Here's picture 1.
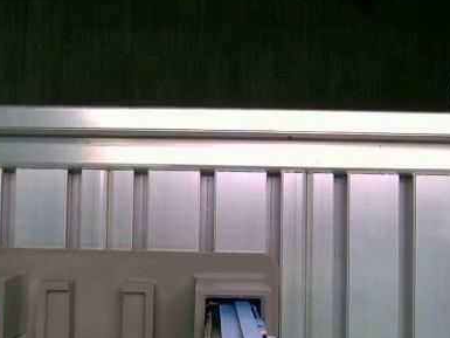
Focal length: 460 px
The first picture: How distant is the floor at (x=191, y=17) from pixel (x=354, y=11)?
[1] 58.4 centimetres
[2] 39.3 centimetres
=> 2
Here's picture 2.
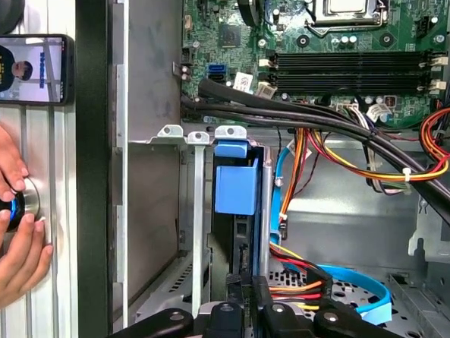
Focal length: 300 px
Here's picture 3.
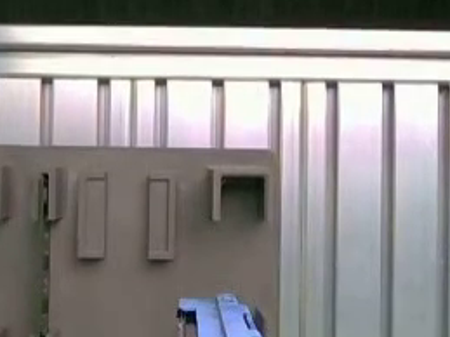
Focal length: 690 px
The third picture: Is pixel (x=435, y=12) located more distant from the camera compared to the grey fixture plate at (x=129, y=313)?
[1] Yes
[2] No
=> 1
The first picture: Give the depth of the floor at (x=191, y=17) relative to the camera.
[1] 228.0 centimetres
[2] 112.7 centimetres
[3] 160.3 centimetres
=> 2
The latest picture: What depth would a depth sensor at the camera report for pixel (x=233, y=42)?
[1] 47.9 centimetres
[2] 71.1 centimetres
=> 1
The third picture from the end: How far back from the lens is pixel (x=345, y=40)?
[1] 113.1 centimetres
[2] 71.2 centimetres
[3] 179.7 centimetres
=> 1
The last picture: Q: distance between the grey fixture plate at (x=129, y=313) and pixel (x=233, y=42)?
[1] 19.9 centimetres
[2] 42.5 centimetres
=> 1
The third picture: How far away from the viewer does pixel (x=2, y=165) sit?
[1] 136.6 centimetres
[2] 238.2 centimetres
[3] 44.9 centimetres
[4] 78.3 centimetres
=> 3
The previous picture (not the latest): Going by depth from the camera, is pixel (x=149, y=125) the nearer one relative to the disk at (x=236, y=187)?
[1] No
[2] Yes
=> 1
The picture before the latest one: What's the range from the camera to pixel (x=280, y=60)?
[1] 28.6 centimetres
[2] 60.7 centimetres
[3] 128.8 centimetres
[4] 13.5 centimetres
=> 1
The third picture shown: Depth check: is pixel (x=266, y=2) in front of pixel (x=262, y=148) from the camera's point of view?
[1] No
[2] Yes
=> 1
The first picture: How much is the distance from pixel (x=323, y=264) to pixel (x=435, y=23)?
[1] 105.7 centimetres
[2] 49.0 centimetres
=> 1
